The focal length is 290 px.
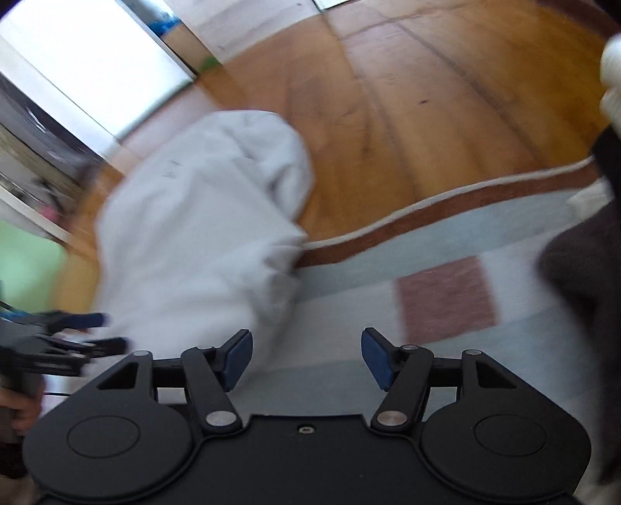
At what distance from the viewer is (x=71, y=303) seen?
0.552 m

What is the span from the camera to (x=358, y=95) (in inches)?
12.67

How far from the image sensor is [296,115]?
0.362 m

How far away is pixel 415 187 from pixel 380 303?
0.102 meters

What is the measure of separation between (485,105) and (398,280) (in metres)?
0.212

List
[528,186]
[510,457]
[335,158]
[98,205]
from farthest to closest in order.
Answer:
1. [98,205]
2. [335,158]
3. [528,186]
4. [510,457]

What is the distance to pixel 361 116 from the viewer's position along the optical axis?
0.298 metres

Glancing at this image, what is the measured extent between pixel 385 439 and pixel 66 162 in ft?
8.831

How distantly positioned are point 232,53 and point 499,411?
3.957 ft

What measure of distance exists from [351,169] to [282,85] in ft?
0.989

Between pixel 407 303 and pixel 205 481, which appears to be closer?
pixel 205 481

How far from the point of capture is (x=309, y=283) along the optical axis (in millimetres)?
248

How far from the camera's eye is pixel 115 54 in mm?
796

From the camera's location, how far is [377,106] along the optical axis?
29.4 centimetres

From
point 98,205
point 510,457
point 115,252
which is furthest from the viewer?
point 98,205

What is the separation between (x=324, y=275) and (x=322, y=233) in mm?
38

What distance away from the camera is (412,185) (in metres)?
0.228

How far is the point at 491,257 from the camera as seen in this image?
18.1 cm

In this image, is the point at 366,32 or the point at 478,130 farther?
the point at 366,32

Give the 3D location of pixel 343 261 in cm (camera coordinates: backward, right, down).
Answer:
(-23.9, 3.2, -0.8)

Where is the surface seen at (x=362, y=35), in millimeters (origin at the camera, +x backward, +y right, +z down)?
(-419, 112, -456)

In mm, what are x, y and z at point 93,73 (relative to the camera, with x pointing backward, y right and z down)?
(-859, -1000, -941)

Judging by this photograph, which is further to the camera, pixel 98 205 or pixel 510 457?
pixel 98 205
